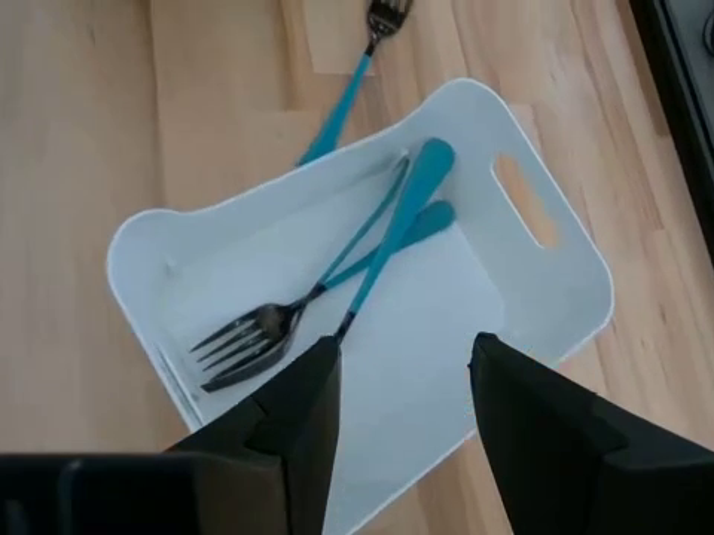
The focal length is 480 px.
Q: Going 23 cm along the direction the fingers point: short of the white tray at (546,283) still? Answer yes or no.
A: No.
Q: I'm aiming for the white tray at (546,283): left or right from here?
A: I'm going with right.
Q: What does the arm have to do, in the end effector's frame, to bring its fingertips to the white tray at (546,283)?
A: It's 8.8 cm right, 4.4 cm down and 14.9 cm forward in the gripper's frame.
